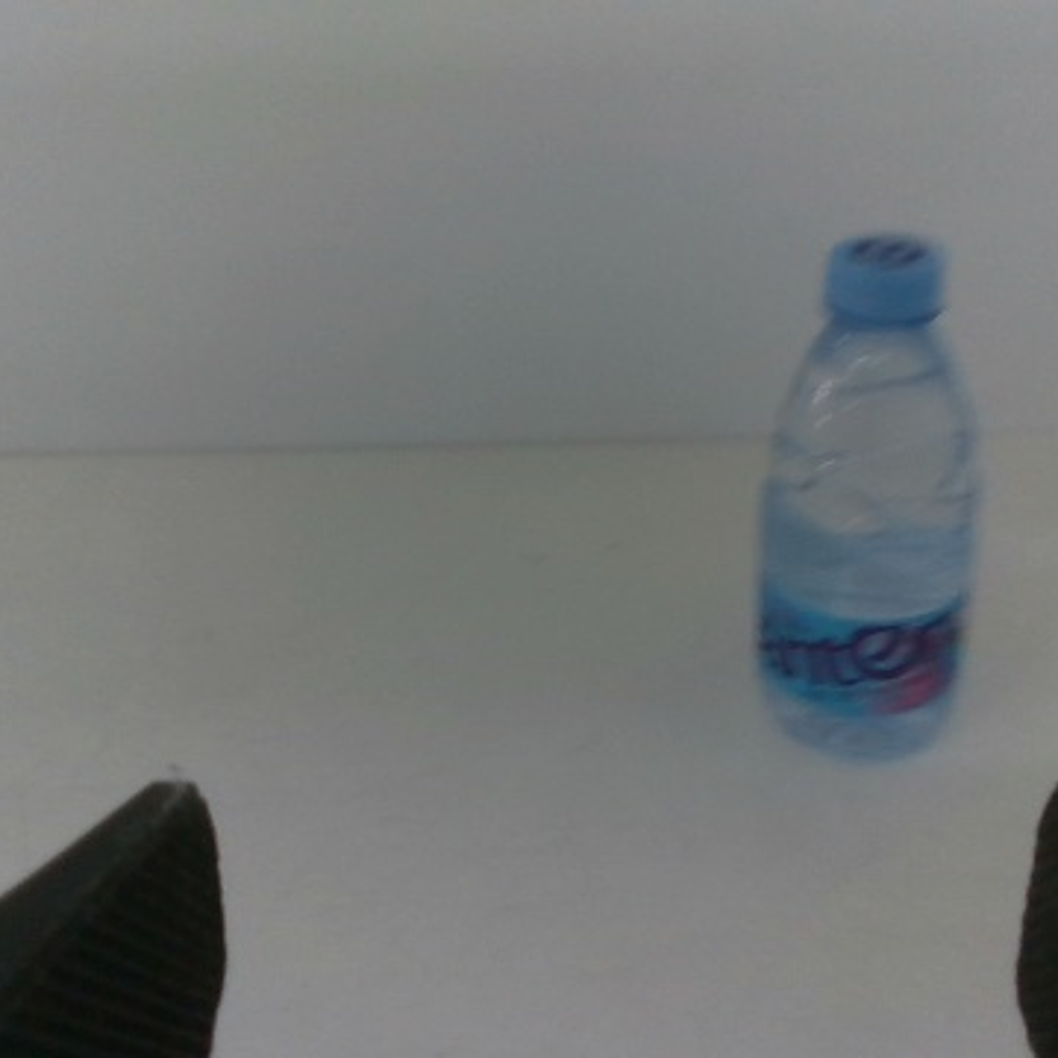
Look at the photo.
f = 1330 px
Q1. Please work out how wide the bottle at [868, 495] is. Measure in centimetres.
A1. 6.0

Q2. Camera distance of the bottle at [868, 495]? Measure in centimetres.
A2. 36.9

